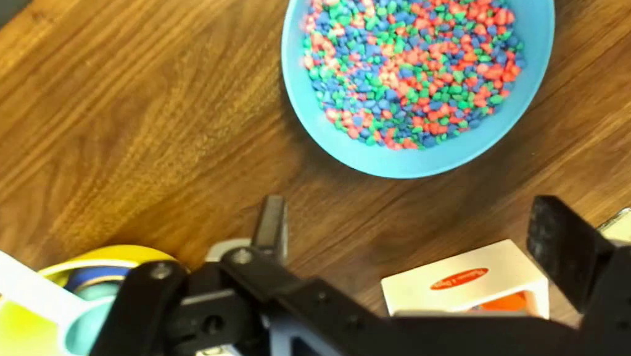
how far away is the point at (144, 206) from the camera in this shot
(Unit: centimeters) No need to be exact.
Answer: 38 cm
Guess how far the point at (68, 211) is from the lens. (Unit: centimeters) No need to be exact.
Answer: 37 cm
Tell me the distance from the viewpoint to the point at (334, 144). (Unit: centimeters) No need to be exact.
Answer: 33 cm
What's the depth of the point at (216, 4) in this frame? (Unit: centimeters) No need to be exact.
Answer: 31 cm
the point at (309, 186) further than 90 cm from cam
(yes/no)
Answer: no
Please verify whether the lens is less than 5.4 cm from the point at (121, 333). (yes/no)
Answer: no
